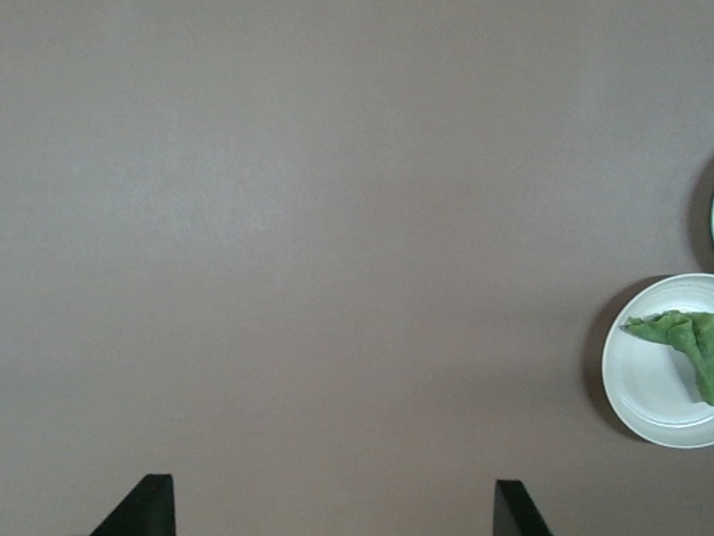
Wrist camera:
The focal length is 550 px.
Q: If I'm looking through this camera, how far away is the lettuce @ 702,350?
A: Approximately 58.7 cm
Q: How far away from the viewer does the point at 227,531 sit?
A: Approximately 63.9 cm
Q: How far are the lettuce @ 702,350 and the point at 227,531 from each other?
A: Approximately 58.8 cm
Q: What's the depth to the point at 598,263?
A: Approximately 60.9 cm
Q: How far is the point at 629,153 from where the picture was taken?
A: Approximately 60.2 cm
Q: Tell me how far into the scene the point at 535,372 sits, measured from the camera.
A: Approximately 61.8 cm
